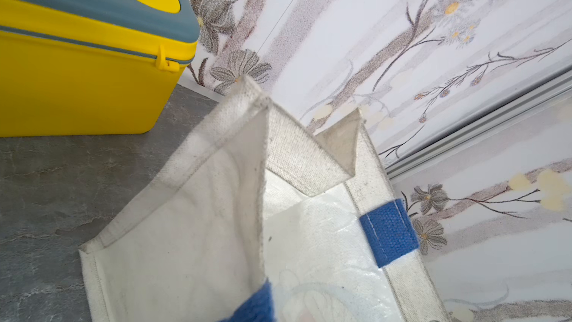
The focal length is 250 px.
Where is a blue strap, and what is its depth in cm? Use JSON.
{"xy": [386, 222], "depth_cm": 19.6}
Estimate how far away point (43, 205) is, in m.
0.220
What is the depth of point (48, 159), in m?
0.231
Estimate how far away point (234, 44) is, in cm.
38.5
